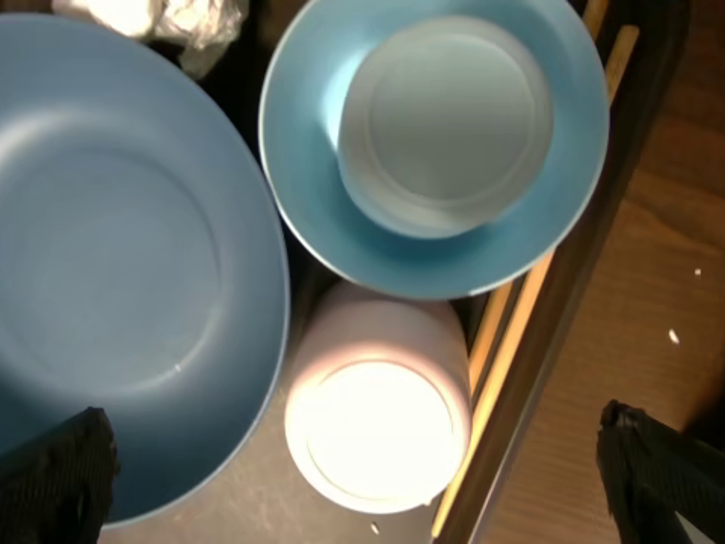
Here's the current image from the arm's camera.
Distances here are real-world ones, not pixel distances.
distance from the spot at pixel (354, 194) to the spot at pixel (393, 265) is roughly 5.4 cm
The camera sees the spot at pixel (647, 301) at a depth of 22.2 cm.
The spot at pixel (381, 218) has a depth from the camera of 14.4 cm.
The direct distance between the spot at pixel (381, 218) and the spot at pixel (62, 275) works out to 17.7 cm.
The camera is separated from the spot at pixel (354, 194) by 14.2 cm.
